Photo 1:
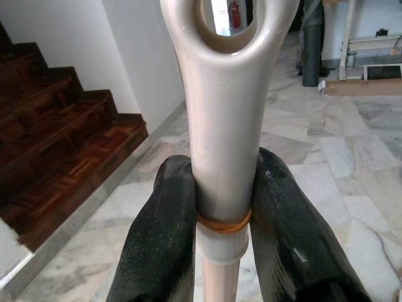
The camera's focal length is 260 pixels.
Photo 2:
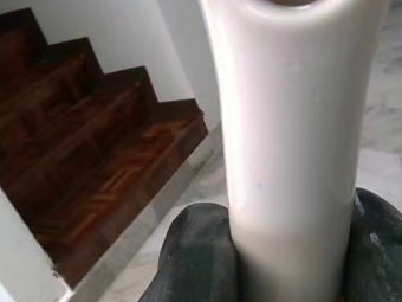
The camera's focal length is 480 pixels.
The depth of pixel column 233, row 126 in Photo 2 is seven centimetres.
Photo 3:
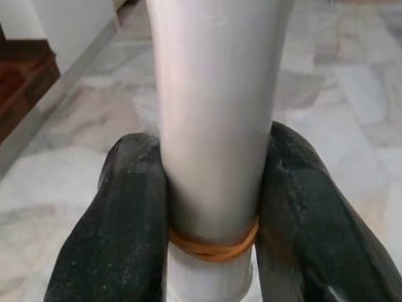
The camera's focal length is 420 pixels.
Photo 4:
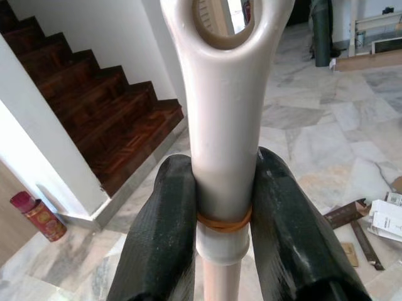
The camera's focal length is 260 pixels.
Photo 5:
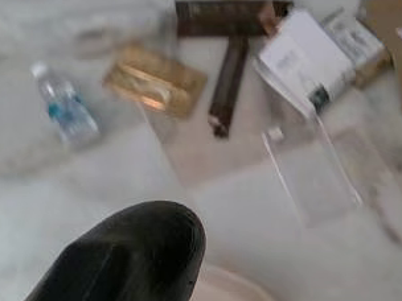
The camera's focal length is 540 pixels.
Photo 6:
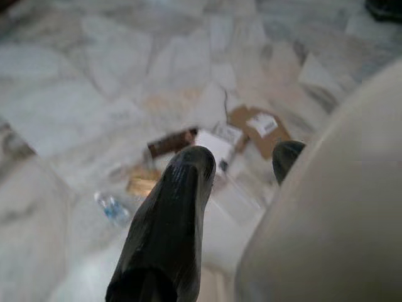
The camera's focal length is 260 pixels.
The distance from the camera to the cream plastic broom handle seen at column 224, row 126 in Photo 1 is seven centimetres.
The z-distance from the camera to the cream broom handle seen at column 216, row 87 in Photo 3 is six centimetres.
